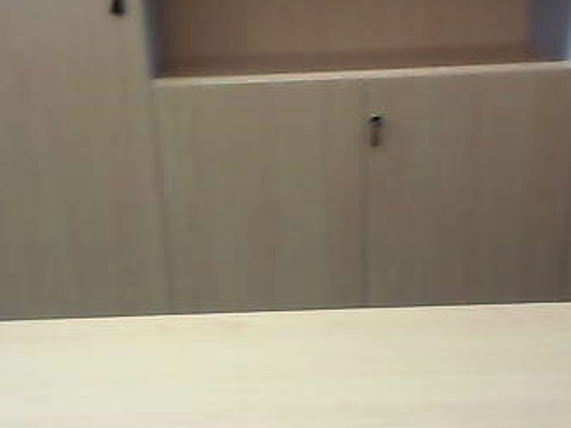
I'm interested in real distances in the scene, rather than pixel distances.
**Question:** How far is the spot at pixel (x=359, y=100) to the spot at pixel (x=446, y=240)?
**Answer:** 44 cm

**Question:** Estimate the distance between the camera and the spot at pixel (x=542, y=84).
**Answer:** 191 cm

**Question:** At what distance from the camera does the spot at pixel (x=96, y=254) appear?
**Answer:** 202 cm

